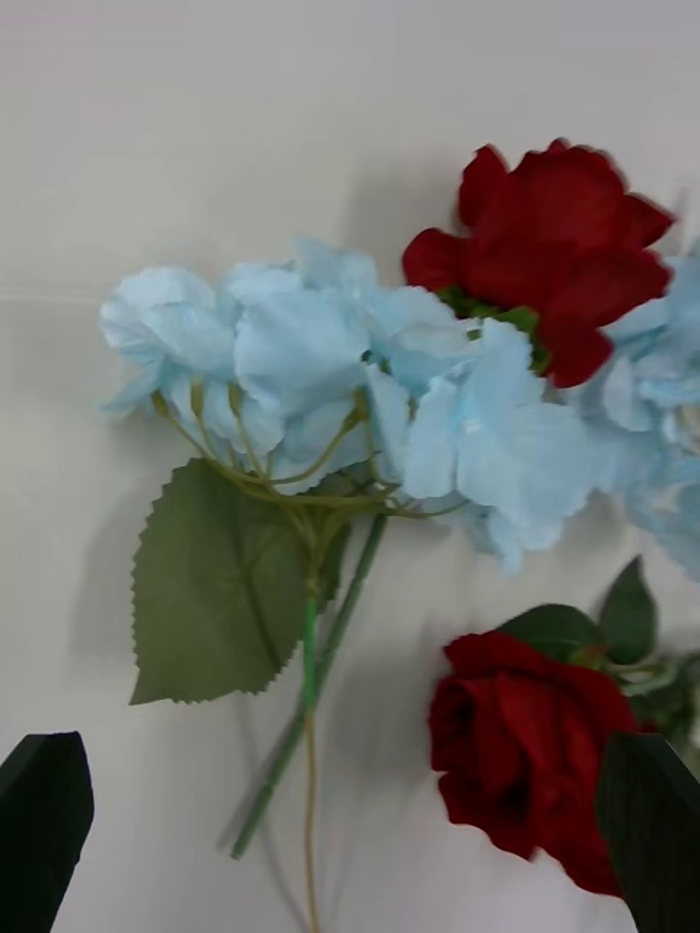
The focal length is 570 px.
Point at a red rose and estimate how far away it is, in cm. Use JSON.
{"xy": [549, 264], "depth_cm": 21.0}
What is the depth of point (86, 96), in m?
0.189
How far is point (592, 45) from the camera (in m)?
0.263
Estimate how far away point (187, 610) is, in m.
0.215
